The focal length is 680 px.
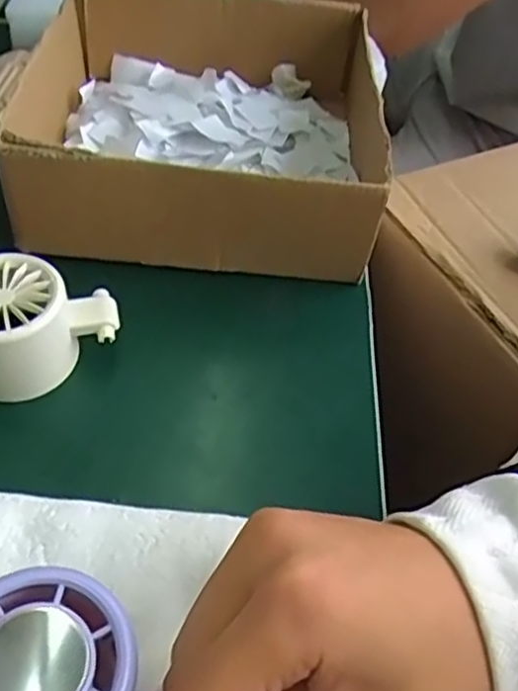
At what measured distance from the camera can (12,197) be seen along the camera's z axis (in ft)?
1.134

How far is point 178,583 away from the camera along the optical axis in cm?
26.6

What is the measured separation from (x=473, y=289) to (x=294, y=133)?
151mm

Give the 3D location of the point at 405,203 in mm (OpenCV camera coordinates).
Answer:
(96, -93, 439)

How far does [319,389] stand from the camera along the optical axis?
39.5 centimetres

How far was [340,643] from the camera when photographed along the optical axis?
0.184 m

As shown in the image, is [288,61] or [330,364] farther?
[288,61]

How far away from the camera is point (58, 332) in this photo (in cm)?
32.1

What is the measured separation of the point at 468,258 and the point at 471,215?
45 mm

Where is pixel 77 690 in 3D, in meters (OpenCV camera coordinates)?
(-0.050, 0.095, 0.193)

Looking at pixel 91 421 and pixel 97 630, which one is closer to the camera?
pixel 97 630

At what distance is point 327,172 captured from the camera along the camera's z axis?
0.428 metres

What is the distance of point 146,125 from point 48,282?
0.508ft

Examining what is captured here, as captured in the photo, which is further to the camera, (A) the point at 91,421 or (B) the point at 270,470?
(B) the point at 270,470

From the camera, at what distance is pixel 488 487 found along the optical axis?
255mm

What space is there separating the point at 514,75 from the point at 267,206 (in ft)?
1.583

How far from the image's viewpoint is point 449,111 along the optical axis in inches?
31.83

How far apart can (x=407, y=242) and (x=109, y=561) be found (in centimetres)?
26.2

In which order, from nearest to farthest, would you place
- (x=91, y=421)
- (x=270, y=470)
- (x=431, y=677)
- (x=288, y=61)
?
(x=431, y=677)
(x=91, y=421)
(x=270, y=470)
(x=288, y=61)

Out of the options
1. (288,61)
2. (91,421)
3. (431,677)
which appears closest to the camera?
(431,677)

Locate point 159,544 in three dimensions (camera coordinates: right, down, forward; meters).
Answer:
(-0.040, 0.079, 0.275)

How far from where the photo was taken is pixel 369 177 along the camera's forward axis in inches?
14.98

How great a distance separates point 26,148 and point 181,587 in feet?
0.695
